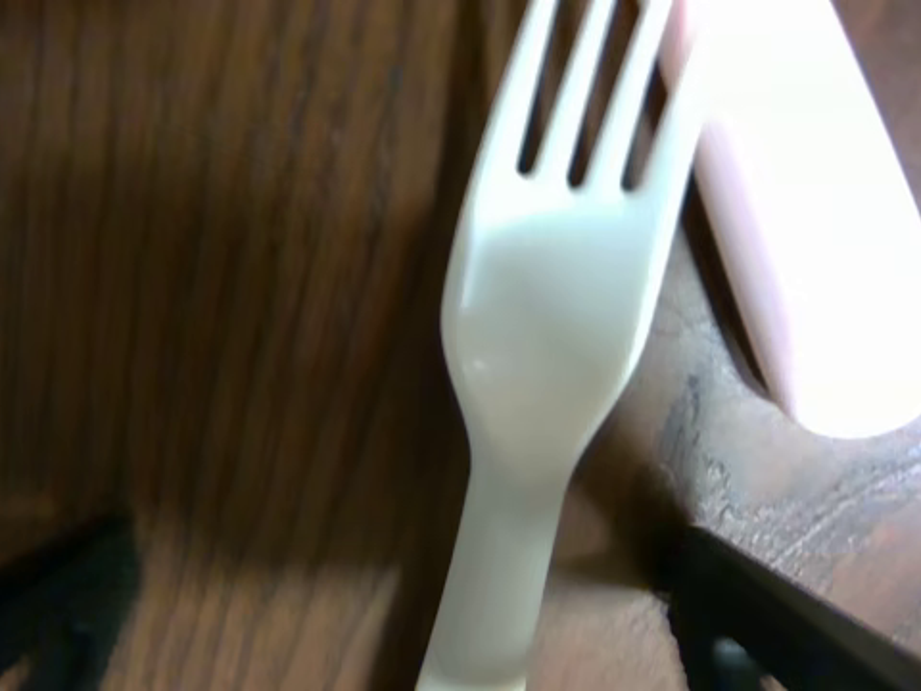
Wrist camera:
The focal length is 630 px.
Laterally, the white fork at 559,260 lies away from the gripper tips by 0.8 inches right.
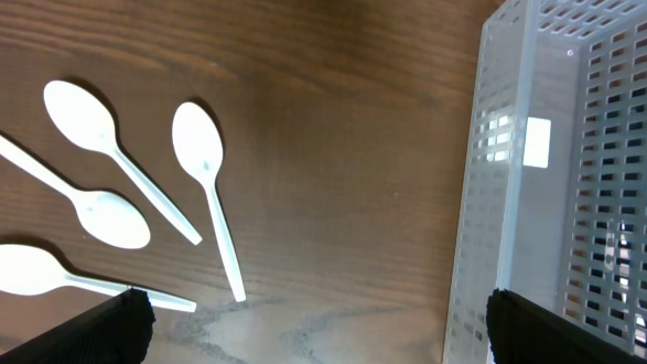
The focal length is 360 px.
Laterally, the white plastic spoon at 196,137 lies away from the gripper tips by 3.9 inches left.
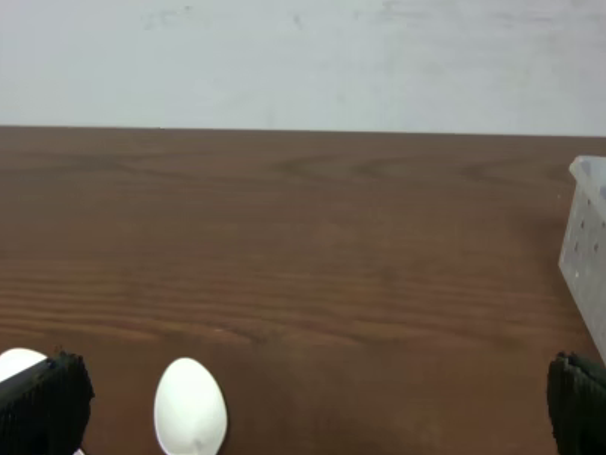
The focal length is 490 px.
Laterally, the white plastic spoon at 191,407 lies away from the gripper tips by 2.6 inches left.
